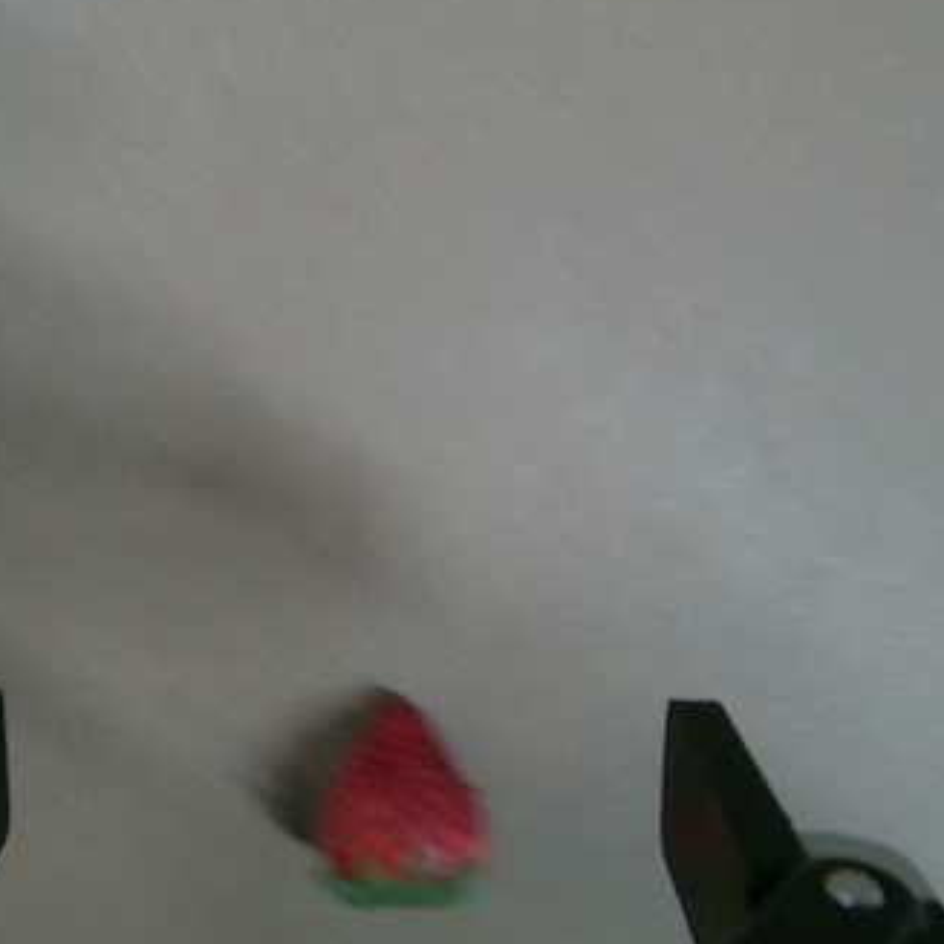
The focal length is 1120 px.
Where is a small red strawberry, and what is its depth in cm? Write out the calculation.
Position in the image: (402, 832)
Edge pixels: (358, 902), (446, 753)
Apparent size = sqrt((446 - 358)**2 + (902 - 753)**2) = 173 px
True size ~ 3.1 cm
Depth = focal length * true size / apparent size = 1120 * 3.1 / 173 = 20.1 cm
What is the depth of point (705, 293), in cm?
22.6
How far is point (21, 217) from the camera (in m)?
0.20
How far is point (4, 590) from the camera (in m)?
0.21
